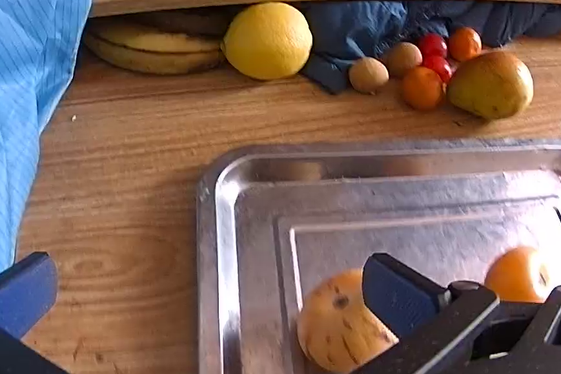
1. If the small orange @ (519, 278)'s image x-coordinate (increasing rightward) were mistakenly reported using the lemon's, would the value be too small or too large?
(A) too small (B) too large
(A) too small
2. Shifting my gaze from the small orange @ (519, 278) to the lemon in this shot, do my eyes move right or left?
(A) left (B) right
(A) left
3. Starting at the camera, which would the arm touch after the shorter straight move, the small orange @ (519, 278) or the lemon?
(A) the lemon (B) the small orange
(B) the small orange
4. Suppose scene points in front of the lens get negative z values. Which object's z is the minimum of the two, the small orange @ (519, 278) or the lemon?
(A) the lemon (B) the small orange
(A) the lemon
